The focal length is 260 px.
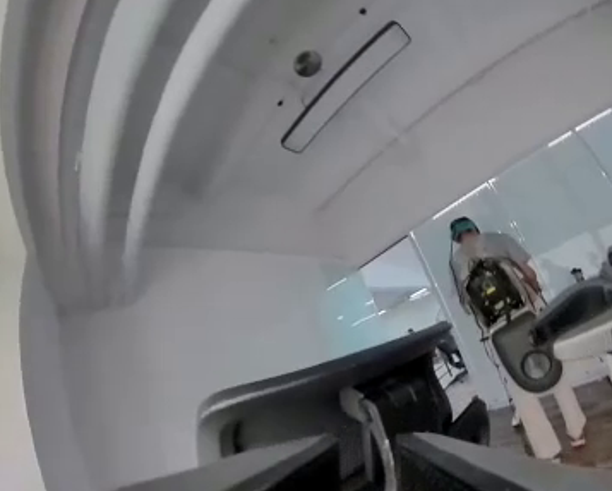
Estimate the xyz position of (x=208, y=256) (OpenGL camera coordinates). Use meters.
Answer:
(-1.043, -0.093, -2.835)

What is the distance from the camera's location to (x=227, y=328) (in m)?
2.430

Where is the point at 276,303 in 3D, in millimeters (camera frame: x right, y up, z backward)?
(-339, -630, -2907)

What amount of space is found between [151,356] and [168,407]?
0.430 m

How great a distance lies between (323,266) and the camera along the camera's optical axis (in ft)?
12.040

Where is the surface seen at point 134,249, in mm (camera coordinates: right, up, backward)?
(-1013, 16, -1499)

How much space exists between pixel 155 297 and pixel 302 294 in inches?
63.73

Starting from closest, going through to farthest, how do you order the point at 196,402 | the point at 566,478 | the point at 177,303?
the point at 566,478
the point at 196,402
the point at 177,303

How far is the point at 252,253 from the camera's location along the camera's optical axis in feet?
10.431

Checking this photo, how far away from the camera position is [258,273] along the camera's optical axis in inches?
118.95

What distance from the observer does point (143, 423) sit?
1.567 meters

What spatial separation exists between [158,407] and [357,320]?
2.538 m

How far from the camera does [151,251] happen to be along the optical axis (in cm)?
251.6

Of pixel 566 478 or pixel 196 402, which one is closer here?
pixel 566 478

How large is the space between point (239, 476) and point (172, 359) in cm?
237.8

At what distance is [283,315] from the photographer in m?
2.856

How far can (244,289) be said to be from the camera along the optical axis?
9.203 ft

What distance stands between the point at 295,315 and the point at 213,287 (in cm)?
94.5

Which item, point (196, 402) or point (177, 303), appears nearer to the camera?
point (196, 402)

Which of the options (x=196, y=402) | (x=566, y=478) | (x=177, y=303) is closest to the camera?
(x=566, y=478)

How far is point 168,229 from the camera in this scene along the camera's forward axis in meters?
2.779

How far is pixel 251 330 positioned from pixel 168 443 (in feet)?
4.156

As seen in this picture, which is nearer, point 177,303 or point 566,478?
point 566,478
